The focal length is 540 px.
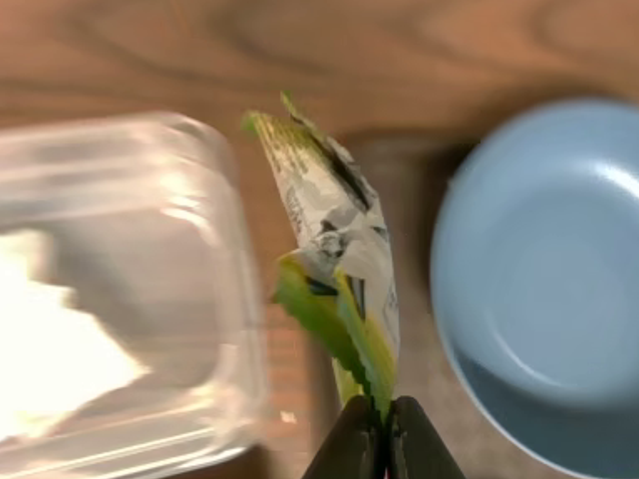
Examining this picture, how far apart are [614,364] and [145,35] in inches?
13.45

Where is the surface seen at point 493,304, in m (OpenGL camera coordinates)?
(0.103, -0.039, -0.312)

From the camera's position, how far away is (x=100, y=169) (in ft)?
1.033

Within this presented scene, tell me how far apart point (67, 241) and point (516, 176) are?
254mm

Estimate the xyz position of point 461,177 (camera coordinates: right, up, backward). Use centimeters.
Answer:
(7.4, 3.2, -27.4)

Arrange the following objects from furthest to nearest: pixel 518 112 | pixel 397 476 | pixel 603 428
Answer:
pixel 518 112, pixel 603 428, pixel 397 476

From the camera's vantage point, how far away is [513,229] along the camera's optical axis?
1.041 ft

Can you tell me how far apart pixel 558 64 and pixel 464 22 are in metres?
0.068

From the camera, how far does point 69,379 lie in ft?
0.953

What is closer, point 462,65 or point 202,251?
point 202,251

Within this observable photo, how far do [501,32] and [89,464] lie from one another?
0.350 metres

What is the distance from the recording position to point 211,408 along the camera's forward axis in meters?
0.299

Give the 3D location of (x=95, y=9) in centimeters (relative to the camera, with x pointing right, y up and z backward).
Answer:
(-13.1, 13.6, -33.1)

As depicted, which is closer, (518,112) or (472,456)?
(472,456)

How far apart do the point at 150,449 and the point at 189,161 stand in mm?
157

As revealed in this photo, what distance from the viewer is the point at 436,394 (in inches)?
12.08

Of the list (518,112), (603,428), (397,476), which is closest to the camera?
(397,476)

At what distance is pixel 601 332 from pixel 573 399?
0.147 ft

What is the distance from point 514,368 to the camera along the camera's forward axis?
0.307 m

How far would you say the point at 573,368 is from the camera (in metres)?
0.309

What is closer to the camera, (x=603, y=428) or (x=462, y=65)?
(x=603, y=428)

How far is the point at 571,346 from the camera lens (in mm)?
312

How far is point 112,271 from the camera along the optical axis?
306 millimetres
